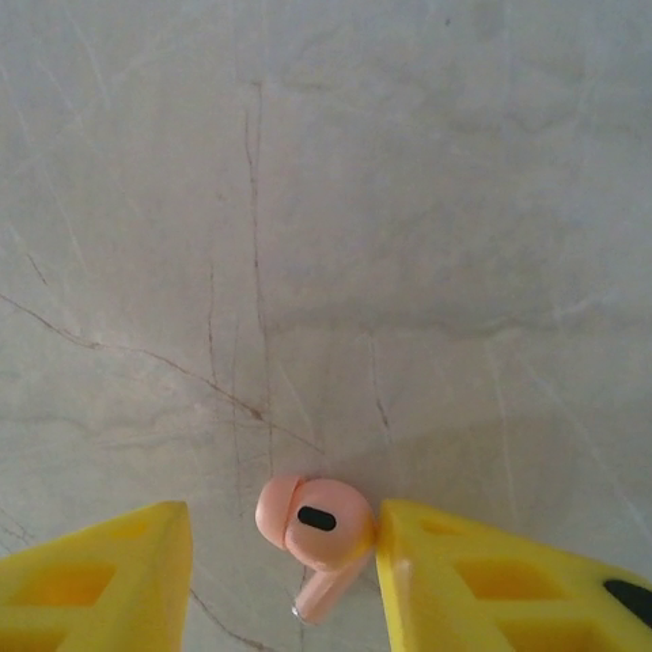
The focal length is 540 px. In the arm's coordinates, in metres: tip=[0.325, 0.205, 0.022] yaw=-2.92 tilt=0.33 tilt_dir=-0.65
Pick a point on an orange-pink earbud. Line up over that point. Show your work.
Orange-pink earbud: at (317, 519)
Going straight down, the gripper lands at: (286, 516)
Error right in the picture ≈ 0.006 m
Error up in the picture ≈ 0.001 m
Picture right, in the arm's axes = (cos(yaw), sin(yaw)) = (cos(-2.92), sin(-2.92)) = (-0.976, -0.220)
Picture up, in the arm's axes = (-sin(yaw), cos(yaw)) = (0.220, -0.976)
Move = error right × picture right + error up × picture up = 0.006 × (-0.976, -0.220) + 0.001 × (0.220, -0.976) = (-0.006, -0.002) m
Goal = tip + move = (0.325, 0.205) + (-0.006, -0.002) = (0.319, 0.203) m
Distance to move = √((-0.006)² + (-0.002)²) = 0.006 m
Lined up before the move (within 0.02 m)? 0.006 < 0.02, so yes
